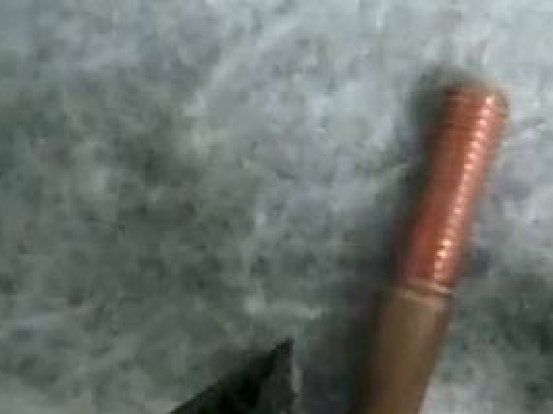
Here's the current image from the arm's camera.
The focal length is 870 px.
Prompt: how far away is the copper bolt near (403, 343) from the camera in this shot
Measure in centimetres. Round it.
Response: 11 centimetres

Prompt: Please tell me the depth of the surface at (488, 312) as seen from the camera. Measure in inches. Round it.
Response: 5 inches

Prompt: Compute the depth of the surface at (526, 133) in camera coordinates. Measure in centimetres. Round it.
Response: 12 centimetres

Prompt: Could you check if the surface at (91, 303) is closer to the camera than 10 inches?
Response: Yes

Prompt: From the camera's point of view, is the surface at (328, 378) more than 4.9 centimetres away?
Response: Yes

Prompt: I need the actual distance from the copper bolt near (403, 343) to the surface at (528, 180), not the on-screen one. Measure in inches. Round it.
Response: 1 inch

